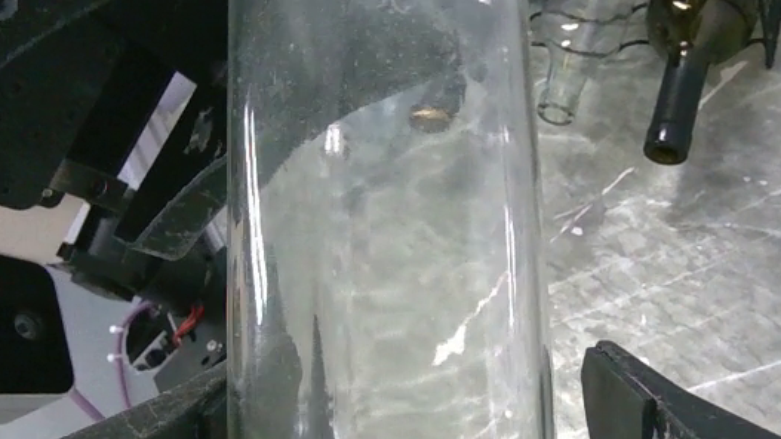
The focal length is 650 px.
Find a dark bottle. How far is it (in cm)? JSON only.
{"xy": [704, 5], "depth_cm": 42.4}
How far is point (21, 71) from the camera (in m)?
0.145
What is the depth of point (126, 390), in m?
0.628
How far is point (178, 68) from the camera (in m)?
0.177
